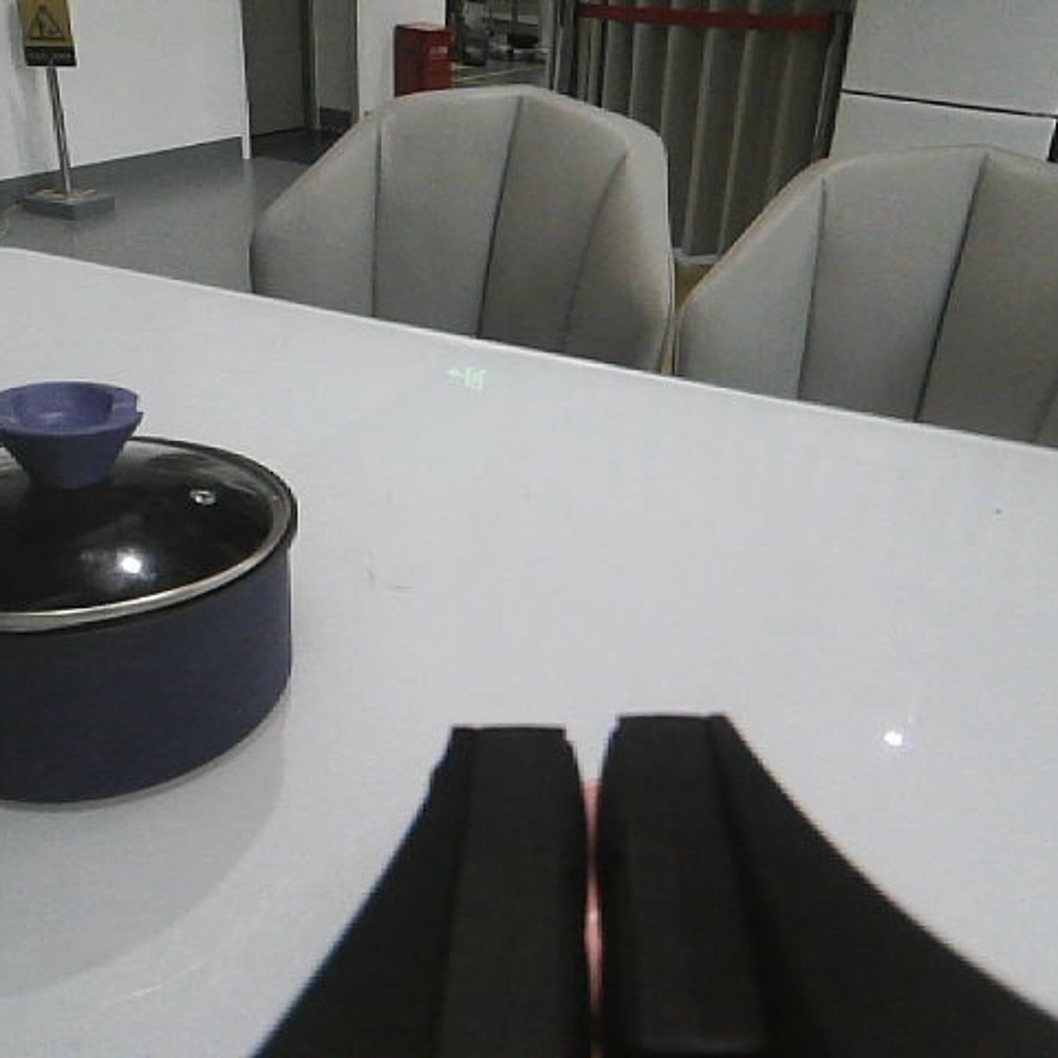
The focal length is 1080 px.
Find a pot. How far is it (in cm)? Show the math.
Pixel: (80, 578)
Opposite edges: (82, 384), (82, 799)
Size in pixels = 799 - 384 = 415 px
True size ≈ 16.6 cm
Distance = focal length * true size / size in pixels = 1080 * 16.6 / 415 = 43.2 cm
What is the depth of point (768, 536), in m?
0.651
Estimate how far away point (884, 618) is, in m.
0.577
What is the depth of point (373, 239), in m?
1.171
